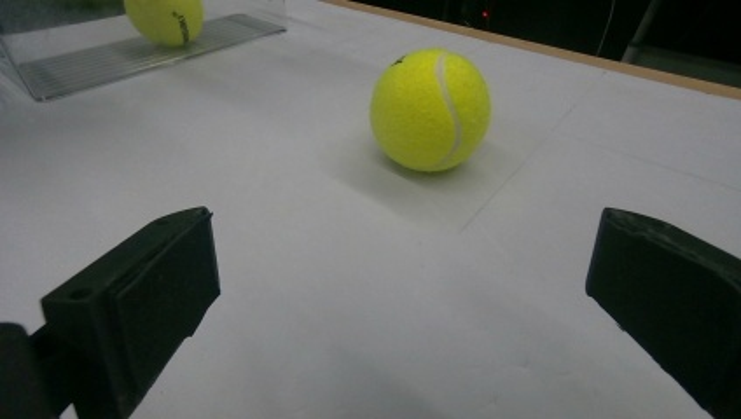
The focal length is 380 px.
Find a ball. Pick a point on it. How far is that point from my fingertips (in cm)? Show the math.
Where the fingertips would meet: at (399, 238), depth ≈ 11.2 cm
Ball: at (430, 109), depth ≈ 18.2 cm
Ahead = object depth - fingertip depth = 18.2 - 11.2 = 7.0 cm
Right of the fingertips ≈ 2.1 cm
Down from the fingertips ≈ -5.7 cm
Distance = √(ahead² + right² + down²) = √(7.0² + 2.1² + (-5.7)²) = 9.3 cm
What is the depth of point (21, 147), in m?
0.237
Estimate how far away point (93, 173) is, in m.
0.218
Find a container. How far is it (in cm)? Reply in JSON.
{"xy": [130, 53], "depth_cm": 32.9}
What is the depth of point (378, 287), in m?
0.162
